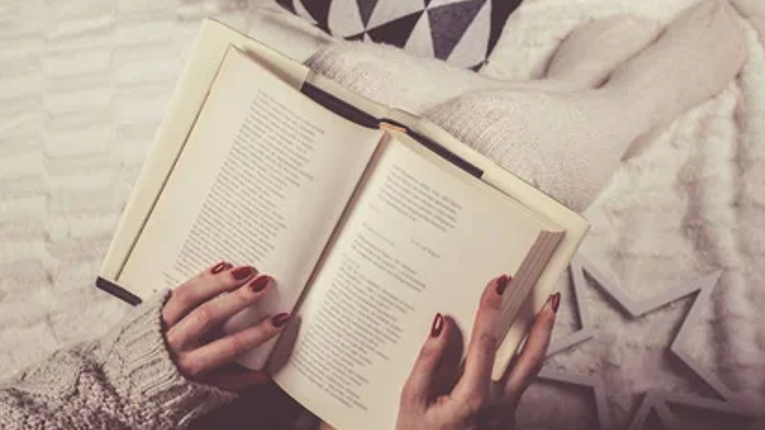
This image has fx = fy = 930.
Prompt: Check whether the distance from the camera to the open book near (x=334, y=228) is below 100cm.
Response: yes

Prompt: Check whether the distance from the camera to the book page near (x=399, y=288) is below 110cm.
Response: yes

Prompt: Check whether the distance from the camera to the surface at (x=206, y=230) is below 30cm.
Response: no

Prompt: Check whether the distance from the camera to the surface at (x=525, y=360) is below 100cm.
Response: yes

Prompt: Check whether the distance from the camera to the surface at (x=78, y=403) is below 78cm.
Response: yes

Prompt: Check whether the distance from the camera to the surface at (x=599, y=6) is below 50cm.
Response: no

